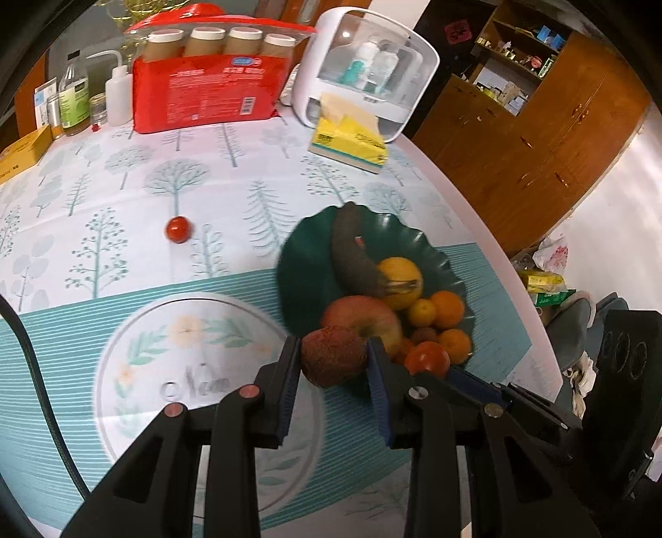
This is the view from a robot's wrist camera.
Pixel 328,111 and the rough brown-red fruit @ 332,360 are 43 centimeters apart.
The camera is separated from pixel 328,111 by 37 centimeters.
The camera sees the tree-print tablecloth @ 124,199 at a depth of 23 centimeters.
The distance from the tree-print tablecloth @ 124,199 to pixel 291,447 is 34 centimeters.
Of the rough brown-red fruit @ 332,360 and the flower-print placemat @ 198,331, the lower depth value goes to the rough brown-red fruit.
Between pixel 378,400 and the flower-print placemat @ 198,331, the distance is 17 centimeters.
